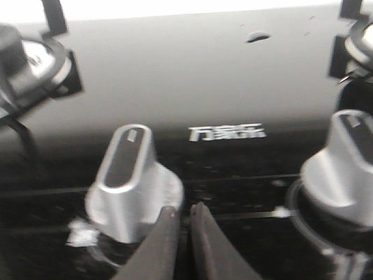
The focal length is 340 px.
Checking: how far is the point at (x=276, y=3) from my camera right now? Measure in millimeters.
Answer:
483 mm
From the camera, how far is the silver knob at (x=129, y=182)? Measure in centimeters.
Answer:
12.8 cm
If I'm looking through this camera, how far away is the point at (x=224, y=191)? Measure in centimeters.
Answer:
17.9 cm
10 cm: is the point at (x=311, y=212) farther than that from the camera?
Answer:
Yes
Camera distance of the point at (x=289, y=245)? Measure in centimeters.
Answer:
15.0 cm
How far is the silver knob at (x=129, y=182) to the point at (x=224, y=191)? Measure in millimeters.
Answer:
67 mm
